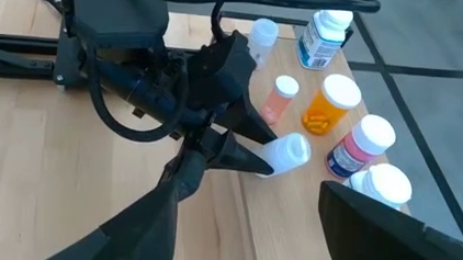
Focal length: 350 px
### If the next step is grabbing the white bottle @ <320, 42>, which way, right or left in the camera image, should the gripper head? Return JSON.
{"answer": "right"}

### Suppose the white bottle @ <320, 42> stays put and the gripper edges left from the camera's view. Does the gap between them shrink? Return JSON.
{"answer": "no"}

